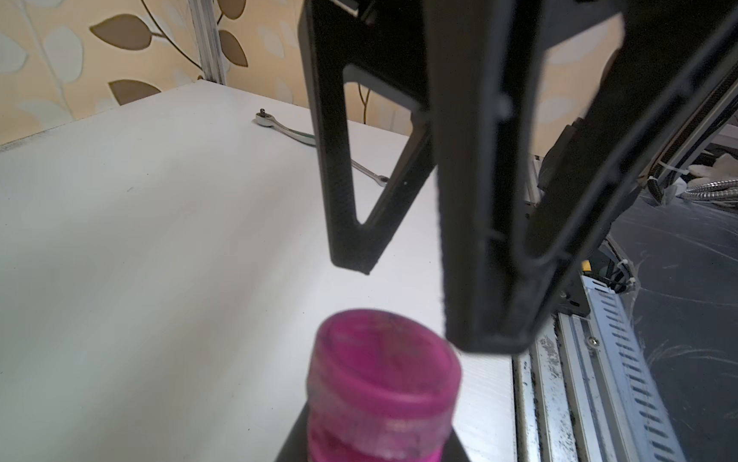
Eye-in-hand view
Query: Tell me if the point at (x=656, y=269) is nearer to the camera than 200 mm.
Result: No.
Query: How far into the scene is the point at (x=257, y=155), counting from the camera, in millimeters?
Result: It's 469 mm away.
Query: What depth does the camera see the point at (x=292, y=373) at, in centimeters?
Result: Looks like 23.3 cm.
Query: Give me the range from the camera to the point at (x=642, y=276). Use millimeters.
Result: It's roughly 365 mm from the lens.
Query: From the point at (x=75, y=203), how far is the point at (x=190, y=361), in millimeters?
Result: It comes to 263 mm.
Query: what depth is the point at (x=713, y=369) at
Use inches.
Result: Depth: 11.0 in.
